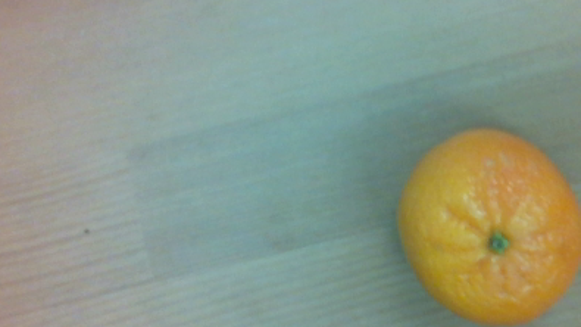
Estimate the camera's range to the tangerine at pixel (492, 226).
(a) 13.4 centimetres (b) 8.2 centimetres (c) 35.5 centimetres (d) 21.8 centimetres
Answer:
d
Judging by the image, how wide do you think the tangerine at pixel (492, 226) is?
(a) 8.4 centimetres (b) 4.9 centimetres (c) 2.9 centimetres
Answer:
b
